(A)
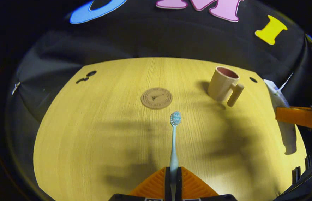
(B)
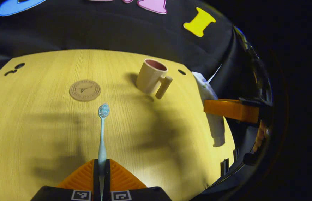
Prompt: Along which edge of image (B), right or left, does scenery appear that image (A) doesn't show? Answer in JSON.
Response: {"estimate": "right"}

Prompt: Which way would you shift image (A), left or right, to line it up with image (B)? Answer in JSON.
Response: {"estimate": "left"}

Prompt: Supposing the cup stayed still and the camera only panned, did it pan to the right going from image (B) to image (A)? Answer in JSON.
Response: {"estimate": "no"}

